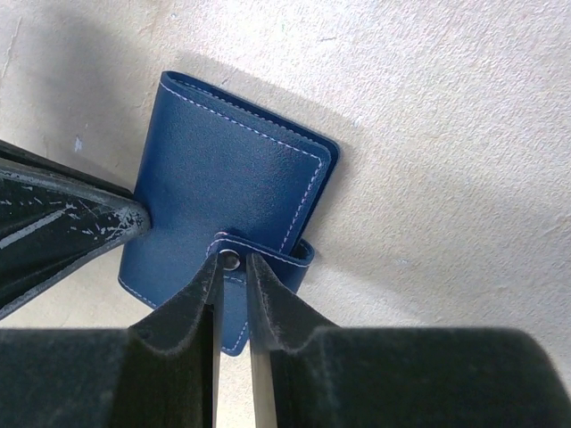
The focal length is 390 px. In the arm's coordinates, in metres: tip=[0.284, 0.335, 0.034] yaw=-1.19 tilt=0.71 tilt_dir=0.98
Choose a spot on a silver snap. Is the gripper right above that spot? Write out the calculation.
Silver snap: at (232, 254)
Spot straight below the gripper: (237, 256)
Gap right in the picture ≈ -0.002 m
Gap up in the picture ≈ 0.000 m
Picture right, in the arm's axes = (cos(yaw), sin(yaw)) = (cos(-1.19), sin(-1.19)) = (0.372, -0.928)
Picture up, in the arm's axes = (-sin(yaw), cos(yaw)) = (0.928, 0.372)
Move = gap right × picture right + gap up × picture up = -0.002 × (0.372, -0.928) + 0.000 × (0.928, 0.372) = (-0.001, 0.002) m
Target = tip + move = (0.284, 0.335) + (-0.001, 0.002) = (0.283, 0.337) m
Distance to move = √((-0.001)² + 0.002²) = 0.002 m
Lined up (within 0.02 m)? 0.002 < 0.02, so yes
